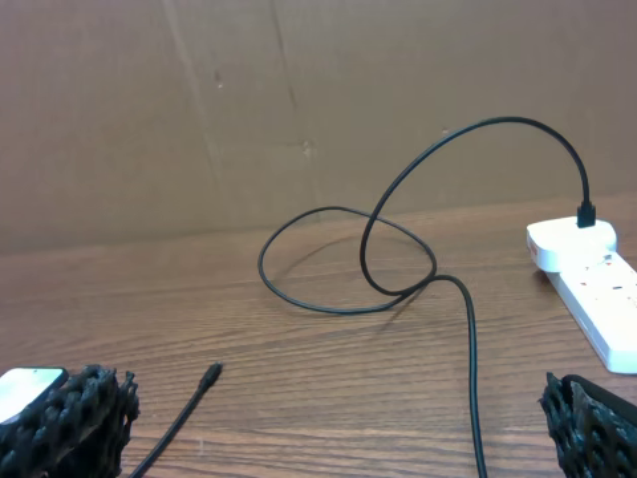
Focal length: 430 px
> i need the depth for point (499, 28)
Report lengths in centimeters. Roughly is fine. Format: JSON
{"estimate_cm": 49}
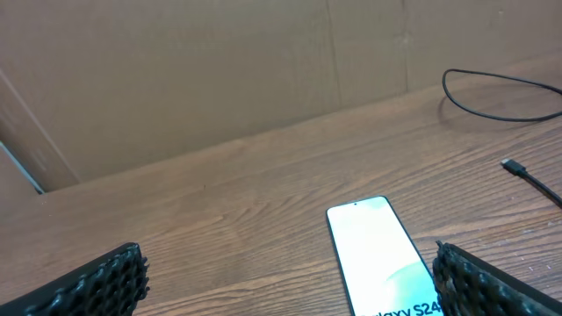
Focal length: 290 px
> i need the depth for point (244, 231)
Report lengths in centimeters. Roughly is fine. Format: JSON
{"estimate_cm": 37}
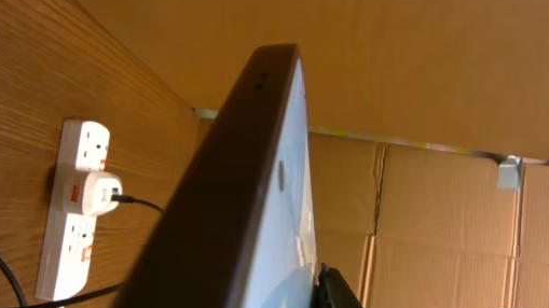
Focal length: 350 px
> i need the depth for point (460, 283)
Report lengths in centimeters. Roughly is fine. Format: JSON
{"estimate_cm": 73}
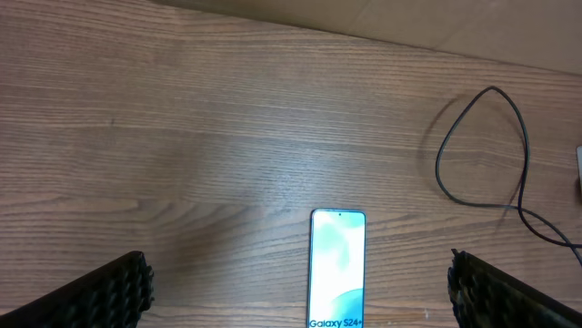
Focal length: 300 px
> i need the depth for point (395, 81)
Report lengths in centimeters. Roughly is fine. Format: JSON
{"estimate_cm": 44}
